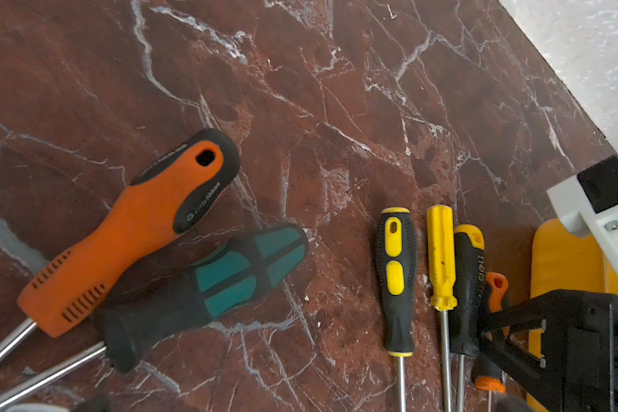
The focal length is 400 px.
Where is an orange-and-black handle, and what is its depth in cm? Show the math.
Pixel: (167, 198)
Edge pixels: (112, 208), (150, 252)
Span in pixels = √((150 − 112)² + (252 − 208)²) = 58 px
True span ≈ 2.2 cm
Depth = focal length × true span ÷ span in pixels = 400 × 2.2 ÷ 58 = 15.2 cm
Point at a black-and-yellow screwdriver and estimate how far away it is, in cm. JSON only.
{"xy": [397, 245], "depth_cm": 24.2}
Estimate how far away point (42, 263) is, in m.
0.154
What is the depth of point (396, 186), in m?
0.288
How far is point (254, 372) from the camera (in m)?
0.196
